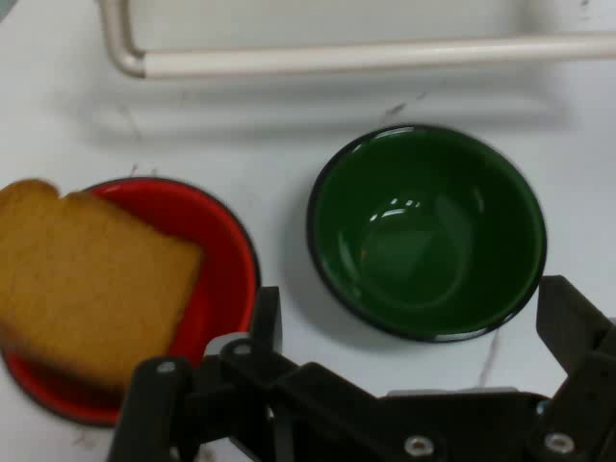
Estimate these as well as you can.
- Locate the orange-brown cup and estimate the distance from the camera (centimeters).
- No orange-brown cup in view, so I can't say.
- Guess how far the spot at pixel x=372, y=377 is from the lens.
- Somewhere near 39.0 cm.
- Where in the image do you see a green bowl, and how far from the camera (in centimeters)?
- x=428, y=232, 41.6 cm
